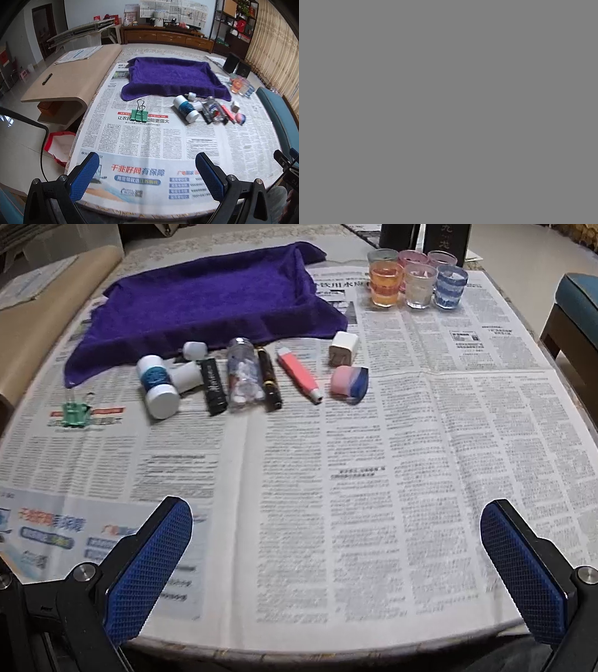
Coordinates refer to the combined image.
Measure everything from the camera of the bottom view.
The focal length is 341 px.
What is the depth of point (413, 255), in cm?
46.8
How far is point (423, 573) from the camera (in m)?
0.23
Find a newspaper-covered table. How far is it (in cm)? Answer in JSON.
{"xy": [385, 441], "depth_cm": 30.7}
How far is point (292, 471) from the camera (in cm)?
28.6
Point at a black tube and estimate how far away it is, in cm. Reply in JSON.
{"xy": [215, 385], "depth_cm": 33.9}
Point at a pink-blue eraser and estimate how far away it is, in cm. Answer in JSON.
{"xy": [350, 383], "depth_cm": 33.1}
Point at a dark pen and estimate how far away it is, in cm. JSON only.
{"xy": [269, 380], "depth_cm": 33.1}
